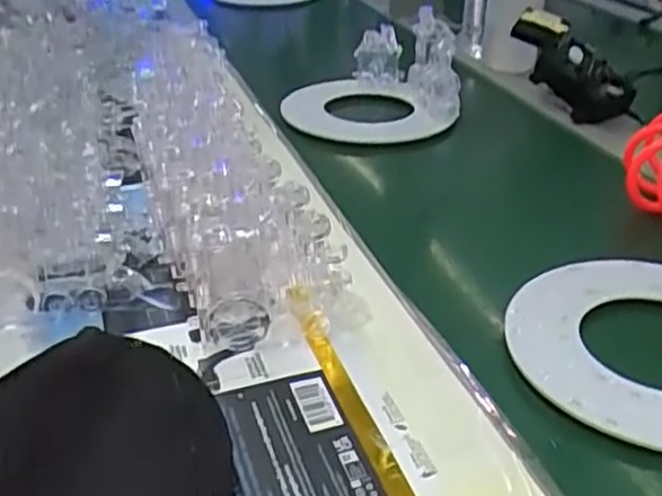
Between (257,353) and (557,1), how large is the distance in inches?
45.82

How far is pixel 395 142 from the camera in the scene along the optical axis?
0.80 metres

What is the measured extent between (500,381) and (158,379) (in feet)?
0.68

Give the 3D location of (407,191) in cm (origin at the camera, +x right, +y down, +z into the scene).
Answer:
(9.1, -6.7, 90.3)

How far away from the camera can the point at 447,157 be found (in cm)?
87.8

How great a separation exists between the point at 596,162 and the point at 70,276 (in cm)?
76.4

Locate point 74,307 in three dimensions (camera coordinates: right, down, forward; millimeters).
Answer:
(-169, 39, 515)

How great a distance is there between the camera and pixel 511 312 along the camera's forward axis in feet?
1.67

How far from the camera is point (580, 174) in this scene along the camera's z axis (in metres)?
1.06

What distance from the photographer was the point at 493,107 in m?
1.10

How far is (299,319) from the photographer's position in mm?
477

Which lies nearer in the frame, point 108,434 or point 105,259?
point 108,434

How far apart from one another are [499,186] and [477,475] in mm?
665

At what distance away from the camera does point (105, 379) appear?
1.331 ft

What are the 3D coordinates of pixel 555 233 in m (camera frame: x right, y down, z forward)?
(0.338, -0.021, 1.137)

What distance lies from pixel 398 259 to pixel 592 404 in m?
0.62

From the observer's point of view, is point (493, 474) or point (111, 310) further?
point (111, 310)

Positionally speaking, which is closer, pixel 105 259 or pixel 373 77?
pixel 105 259

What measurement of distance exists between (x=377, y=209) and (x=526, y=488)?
56.1 cm

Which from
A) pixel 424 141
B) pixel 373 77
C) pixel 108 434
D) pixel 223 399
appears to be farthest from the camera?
pixel 373 77

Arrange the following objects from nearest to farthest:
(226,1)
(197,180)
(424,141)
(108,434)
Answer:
(108,434) → (197,180) → (424,141) → (226,1)

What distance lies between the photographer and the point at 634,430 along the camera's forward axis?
0.42m

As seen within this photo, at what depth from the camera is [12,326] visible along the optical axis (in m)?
0.52
